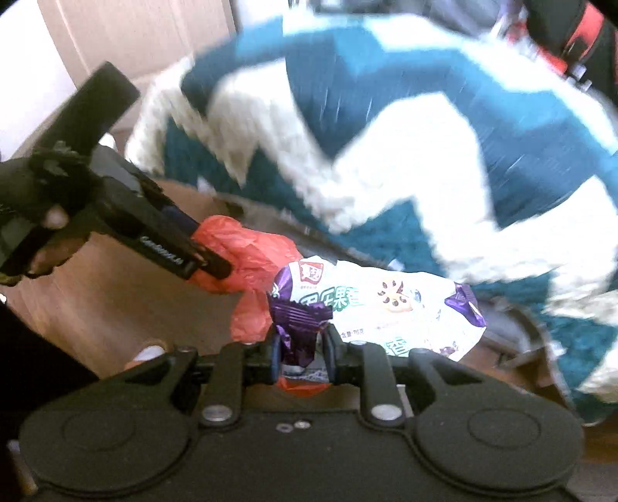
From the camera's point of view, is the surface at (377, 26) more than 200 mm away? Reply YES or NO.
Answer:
YES.
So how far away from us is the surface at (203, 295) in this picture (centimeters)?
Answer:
Approximately 54.8 cm.
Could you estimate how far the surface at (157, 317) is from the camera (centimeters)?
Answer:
I'd estimate 53.6 cm.
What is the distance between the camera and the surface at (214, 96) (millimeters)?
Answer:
Somewhere near 230 mm.
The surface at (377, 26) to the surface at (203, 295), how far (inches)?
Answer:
~22.1 in
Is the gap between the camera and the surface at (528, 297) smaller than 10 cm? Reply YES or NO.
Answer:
NO.
